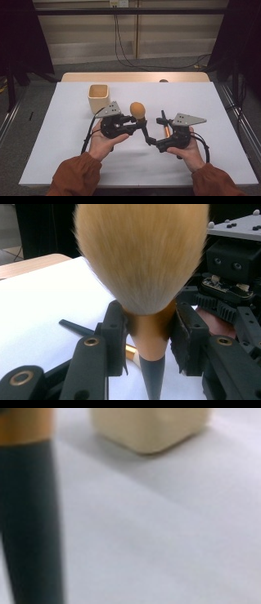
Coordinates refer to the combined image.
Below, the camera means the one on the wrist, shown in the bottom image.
Tell me if the dark handle @ column 26, row 539 is nearer to the camera than 4 centimetres. (Y/N)
=> N
Would you say the surface at column 24, row 583 sits under 5 centimetres away from the camera? (Y/N)
=> N
Under 40 centimetres from the camera, the surface at column 68, row 519? (Y/N)
=> Y
whats closer to the camera the surface at column 76, row 529 or the surface at column 105, row 470
=> The surface at column 76, row 529
Camera distance of the surface at column 56, row 533? A rough figure will do. Spell it out.
=> Nine centimetres
